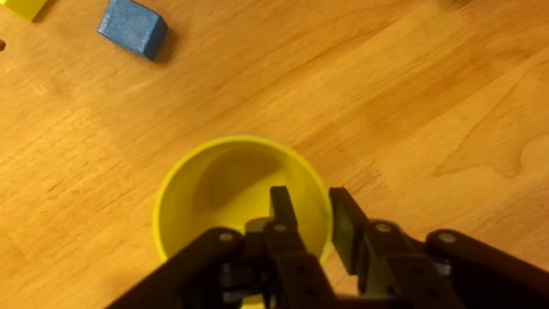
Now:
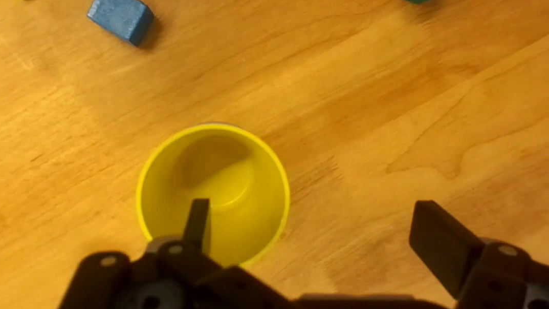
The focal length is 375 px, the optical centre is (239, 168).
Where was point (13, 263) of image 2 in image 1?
[34, 302]
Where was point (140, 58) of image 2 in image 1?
[156, 73]
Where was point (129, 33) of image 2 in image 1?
[142, 46]
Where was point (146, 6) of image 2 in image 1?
[159, 16]
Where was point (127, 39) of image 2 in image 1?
[141, 53]
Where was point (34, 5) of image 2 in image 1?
[43, 27]
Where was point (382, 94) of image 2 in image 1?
[423, 89]
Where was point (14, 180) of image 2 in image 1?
[31, 212]
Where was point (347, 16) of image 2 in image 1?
[376, 8]
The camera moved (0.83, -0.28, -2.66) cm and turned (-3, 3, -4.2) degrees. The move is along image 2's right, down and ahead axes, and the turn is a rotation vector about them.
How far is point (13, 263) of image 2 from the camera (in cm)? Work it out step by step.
In image 1: (34, 302)
Lens distortion: small
With the camera's turn undone = (34, 302) rotated by (3, -3, 4.2) degrees = (3, 268)
Shift in x = 3 - 13 = -10 px
Pixels from centre = 3 - 239 = -236 px
Depth = (focal length * move right - pixels from centre * move ahead) / shift = (375 * 0.83 - (-236) * (-2.66)) / (-10) = (311.25 - 627.76) / (-10) = -316.51 / (-10) = 31.7 cm
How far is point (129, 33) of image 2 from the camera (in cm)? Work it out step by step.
In image 1: (142, 46)
Lens distortion: small
With the camera's turn undone = (142, 46) rotated by (3, -3, 4.2) degrees = (129, 14)
Shift in y = 14 - 33 = -19 px
Pixels from centre = 14 - 168 = -154 px
Depth = (focal length * move down - pixels from centre * move ahead) / shift = (375 * (-0.28) - (-154) * (-2.66)) / (-19) = (-105 - 409.64) / (-19) = -514.64 / (-19) = 27.1 cm
